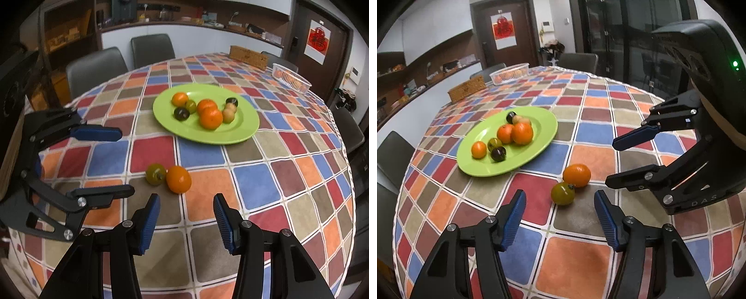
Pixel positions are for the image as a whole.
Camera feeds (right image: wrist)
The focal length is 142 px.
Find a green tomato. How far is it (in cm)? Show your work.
Location: (563, 193)
Opposite edges: (551, 193), (575, 193)
Apparent size = 575 − 551 = 24 px
True size ≈ 2.7 cm
Distance = focal length × true size ÷ apparent size = 142 × 2.7 ÷ 24 = 16.0 cm
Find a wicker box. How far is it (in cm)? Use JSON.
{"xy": [467, 91], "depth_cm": 68.2}
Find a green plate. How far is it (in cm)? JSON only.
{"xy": [539, 147], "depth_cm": 21.9}
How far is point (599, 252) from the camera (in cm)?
11.9
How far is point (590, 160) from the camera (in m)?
0.213
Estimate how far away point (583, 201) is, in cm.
16.6
